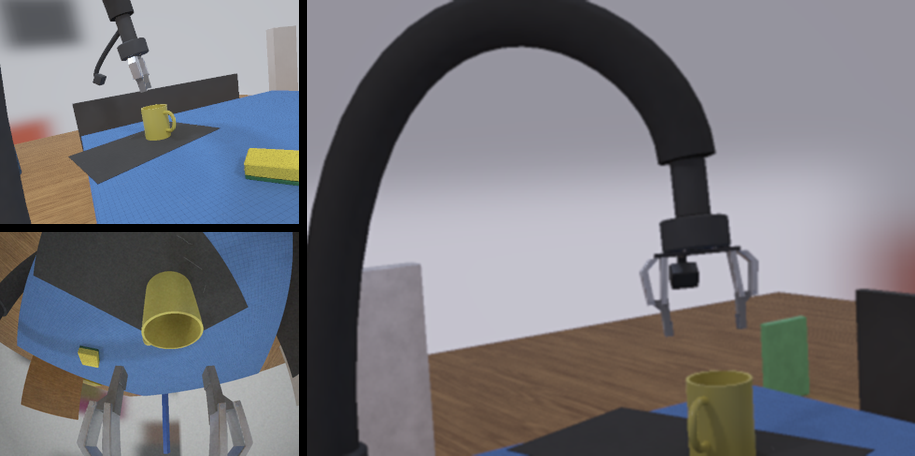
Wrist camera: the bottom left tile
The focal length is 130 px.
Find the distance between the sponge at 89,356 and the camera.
37.7 cm

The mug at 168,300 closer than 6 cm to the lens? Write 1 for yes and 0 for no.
0

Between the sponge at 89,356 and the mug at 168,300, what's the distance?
32.8 cm

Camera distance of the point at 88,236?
12.4 cm

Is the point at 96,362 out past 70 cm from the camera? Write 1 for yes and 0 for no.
0

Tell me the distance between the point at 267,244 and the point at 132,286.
23.6 cm

